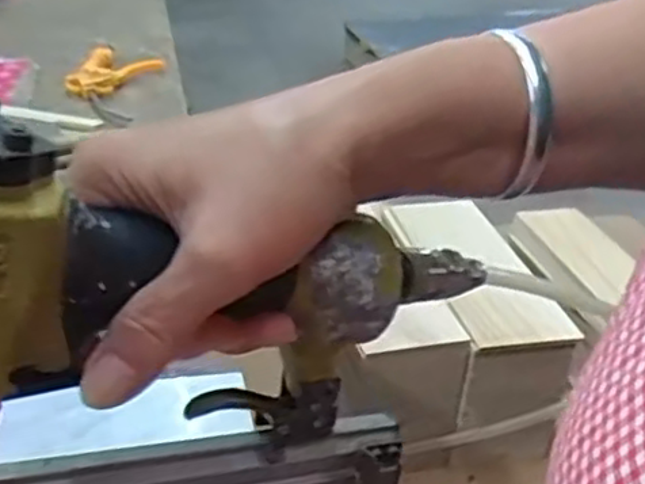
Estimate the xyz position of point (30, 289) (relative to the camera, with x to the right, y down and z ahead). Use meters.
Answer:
(-0.080, 0.013, 0.224)

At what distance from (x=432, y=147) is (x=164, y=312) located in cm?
11.0

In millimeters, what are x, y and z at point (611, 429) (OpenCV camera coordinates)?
(68, 44, 200)

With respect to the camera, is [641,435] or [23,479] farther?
[23,479]

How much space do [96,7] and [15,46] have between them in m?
0.149

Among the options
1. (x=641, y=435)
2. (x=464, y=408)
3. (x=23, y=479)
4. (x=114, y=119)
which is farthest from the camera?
(x=114, y=119)

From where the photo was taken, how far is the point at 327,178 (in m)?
0.261

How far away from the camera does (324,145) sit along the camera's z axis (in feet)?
0.859

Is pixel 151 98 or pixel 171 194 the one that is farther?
pixel 151 98

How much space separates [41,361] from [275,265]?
79mm

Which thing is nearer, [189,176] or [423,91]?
[189,176]

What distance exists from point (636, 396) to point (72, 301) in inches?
6.14

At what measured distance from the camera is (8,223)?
213 mm

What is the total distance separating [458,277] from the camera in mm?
352

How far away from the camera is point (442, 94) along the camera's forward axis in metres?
0.285

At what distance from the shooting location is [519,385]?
789 millimetres

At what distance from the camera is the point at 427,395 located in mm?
771

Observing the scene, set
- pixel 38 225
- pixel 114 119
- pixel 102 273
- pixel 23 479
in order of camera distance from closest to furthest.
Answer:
pixel 38 225, pixel 102 273, pixel 23 479, pixel 114 119

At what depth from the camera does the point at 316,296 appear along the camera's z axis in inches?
11.69

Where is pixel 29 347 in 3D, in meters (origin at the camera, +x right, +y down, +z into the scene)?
(-0.089, 0.032, 0.249)

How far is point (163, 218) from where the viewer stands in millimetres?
262

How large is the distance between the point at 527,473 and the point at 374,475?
50.1 cm

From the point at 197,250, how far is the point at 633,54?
0.187m
